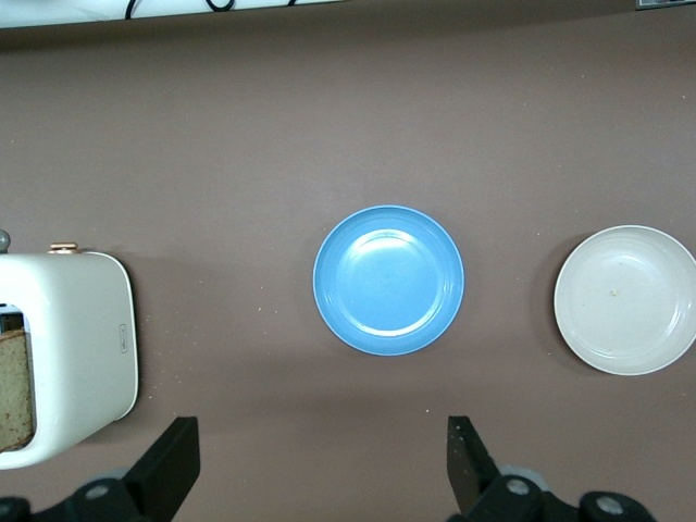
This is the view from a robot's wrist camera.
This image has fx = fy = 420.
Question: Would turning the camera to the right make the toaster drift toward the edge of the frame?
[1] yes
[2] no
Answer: [1] yes

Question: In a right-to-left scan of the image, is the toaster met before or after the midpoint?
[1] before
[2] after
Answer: [2] after

